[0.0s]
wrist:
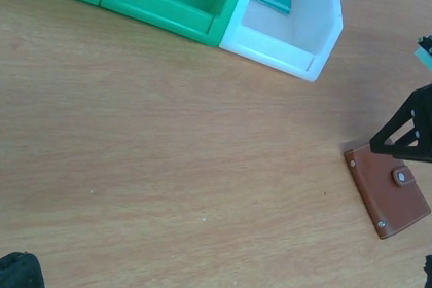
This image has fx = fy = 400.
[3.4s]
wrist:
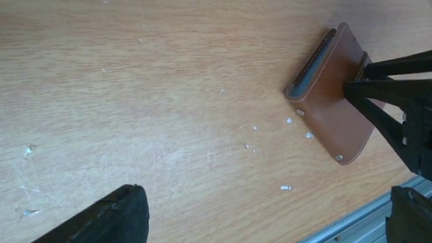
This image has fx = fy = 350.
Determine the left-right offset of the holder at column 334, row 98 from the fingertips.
Right: 51 mm.
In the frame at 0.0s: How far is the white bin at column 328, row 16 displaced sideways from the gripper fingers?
Right: 106 mm.
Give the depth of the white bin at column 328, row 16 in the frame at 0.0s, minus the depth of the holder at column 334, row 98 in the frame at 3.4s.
179 mm.
